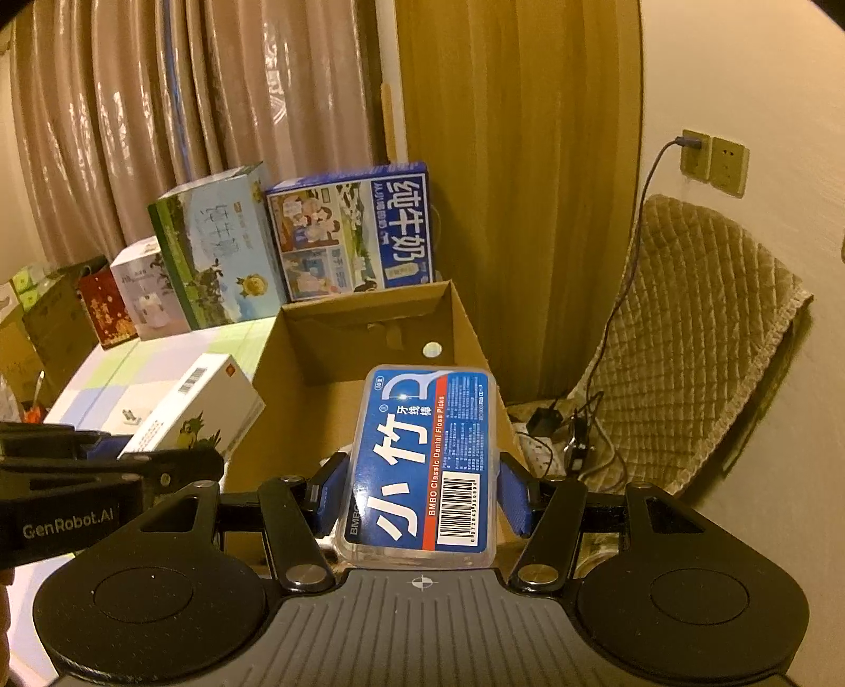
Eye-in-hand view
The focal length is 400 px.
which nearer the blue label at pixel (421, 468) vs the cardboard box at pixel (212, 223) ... The blue label.
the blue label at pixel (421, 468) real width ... 4 cm.
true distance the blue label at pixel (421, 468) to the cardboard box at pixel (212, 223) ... 62 cm.
